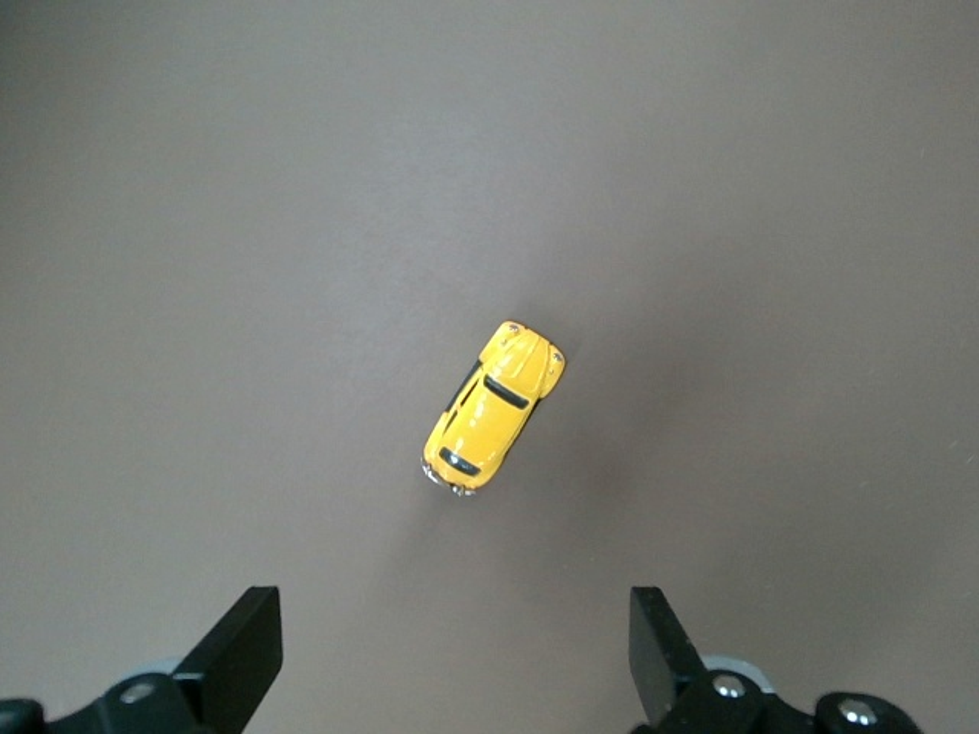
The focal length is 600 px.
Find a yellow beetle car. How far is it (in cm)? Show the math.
Pixel: (517, 367)
Edges: (441, 484), (540, 335)
Size in pixels = √((540 − 441)² + (484 − 335)²) = 179 px
Physical size ≈ 11.1 cm
Depth = focal length × physical size / size in pixels = 600 × 11.1 / 179 = 37.2 cm
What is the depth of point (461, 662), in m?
0.393
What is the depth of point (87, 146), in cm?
35.0
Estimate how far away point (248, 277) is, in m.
0.360
